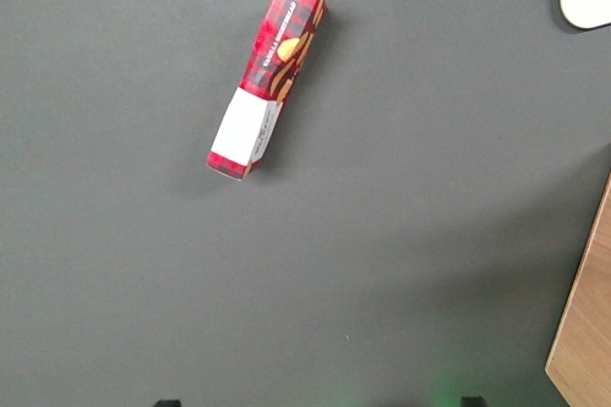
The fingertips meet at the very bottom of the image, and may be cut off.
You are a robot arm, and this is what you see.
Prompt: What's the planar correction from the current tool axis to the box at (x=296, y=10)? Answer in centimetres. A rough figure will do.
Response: Left: 4 centimetres, up: 24 centimetres.

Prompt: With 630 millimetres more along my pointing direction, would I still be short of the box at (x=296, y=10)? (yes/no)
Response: No.

